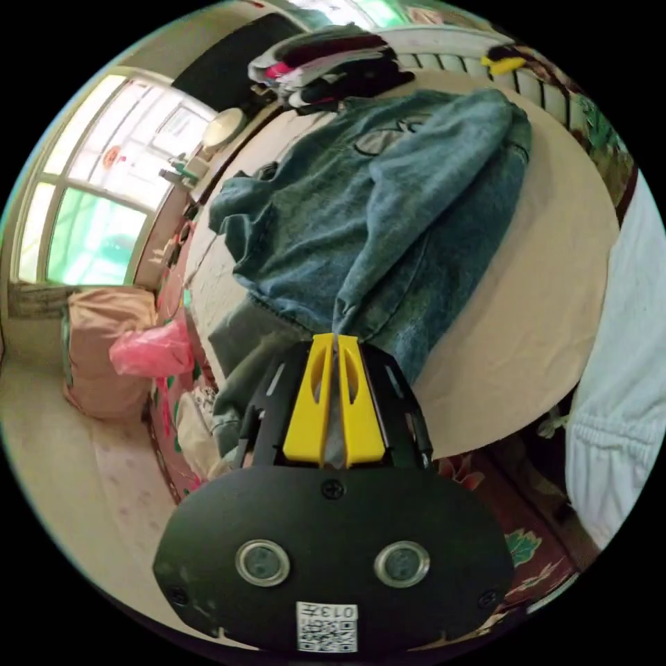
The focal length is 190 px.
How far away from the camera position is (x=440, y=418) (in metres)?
0.181

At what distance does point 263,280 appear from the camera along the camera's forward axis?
0.997ft

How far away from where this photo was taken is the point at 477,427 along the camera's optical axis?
6.31 inches

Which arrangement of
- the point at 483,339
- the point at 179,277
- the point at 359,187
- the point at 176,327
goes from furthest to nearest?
the point at 179,277
the point at 176,327
the point at 359,187
the point at 483,339

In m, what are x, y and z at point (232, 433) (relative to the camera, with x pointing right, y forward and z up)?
(-0.160, 0.250, -0.145)

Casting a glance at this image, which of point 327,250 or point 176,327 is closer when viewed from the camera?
point 327,250

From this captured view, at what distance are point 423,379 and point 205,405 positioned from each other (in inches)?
20.46

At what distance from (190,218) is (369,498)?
5.203 ft

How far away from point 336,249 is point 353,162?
0.177 metres

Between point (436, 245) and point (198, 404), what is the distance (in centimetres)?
60.6

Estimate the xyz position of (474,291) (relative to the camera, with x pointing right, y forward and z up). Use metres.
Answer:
(0.147, 0.174, 0.049)

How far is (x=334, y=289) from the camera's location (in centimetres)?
23.7

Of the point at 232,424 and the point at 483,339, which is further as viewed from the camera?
the point at 232,424

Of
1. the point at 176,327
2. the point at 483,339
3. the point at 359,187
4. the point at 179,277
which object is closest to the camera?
the point at 483,339

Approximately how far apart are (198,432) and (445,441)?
1.665ft

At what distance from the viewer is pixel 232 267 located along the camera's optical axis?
1.286 ft

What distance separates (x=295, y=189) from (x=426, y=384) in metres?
0.370

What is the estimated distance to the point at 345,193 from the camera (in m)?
0.252

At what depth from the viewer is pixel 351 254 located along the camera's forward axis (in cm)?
24.0

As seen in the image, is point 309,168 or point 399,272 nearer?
point 399,272

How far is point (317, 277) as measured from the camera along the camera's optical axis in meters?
0.247

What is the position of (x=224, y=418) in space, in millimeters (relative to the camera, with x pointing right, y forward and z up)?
(-177, 261, -127)

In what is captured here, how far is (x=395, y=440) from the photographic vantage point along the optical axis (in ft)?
0.213
